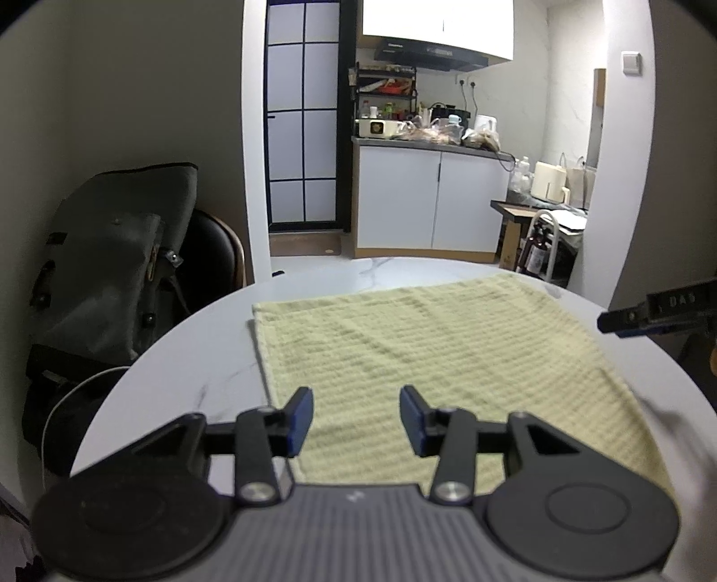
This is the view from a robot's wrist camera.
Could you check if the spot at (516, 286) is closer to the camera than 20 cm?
No.
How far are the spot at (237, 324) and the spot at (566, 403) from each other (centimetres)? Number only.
28.9
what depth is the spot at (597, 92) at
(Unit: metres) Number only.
1.387
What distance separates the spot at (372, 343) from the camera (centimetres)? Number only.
27.2
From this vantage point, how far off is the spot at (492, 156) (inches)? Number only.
68.4
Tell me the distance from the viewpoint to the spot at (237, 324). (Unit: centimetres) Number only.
29.3
